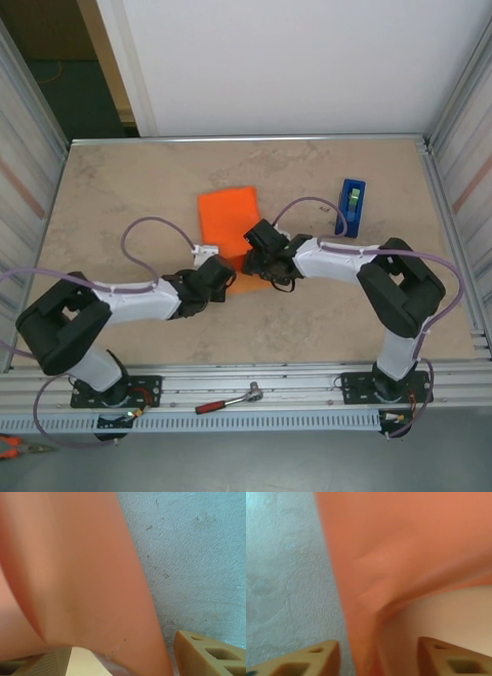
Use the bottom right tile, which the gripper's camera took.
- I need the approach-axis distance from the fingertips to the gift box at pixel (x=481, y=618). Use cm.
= 2.0
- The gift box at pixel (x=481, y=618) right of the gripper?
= yes
